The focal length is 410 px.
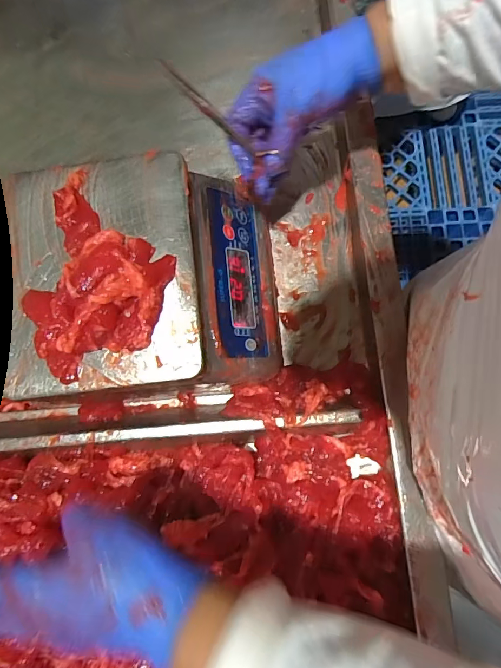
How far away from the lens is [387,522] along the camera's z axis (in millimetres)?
417

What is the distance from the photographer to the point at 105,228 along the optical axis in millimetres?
388

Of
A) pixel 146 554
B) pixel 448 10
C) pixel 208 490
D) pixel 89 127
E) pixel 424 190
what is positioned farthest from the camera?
pixel 424 190

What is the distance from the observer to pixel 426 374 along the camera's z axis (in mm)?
345

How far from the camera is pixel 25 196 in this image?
406 mm

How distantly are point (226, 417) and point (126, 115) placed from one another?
0.44 metres

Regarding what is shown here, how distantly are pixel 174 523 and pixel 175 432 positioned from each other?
9.0 centimetres

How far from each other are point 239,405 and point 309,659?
0.778 ft

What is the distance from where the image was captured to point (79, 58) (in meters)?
0.58

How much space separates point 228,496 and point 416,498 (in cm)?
18.9

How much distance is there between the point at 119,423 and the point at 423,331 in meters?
0.32

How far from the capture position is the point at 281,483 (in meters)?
0.44

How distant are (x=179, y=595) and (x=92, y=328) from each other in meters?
0.22

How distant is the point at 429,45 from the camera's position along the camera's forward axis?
1.068ft

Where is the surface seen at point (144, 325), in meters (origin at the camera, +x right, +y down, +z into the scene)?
(-0.094, -0.007, 0.358)

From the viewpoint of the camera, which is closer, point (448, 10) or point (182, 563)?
point (182, 563)

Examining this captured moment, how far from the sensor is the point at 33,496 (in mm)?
390

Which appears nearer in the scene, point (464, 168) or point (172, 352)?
point (172, 352)

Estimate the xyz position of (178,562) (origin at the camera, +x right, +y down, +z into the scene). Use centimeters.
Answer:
(-4.5, 14.2, 25.2)

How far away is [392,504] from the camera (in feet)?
1.39

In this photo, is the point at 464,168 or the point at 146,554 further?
the point at 464,168

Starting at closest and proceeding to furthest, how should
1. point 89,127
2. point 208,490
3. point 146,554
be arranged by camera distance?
point 146,554, point 208,490, point 89,127

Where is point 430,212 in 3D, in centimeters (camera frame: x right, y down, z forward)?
(51.0, -34.4, 114.7)
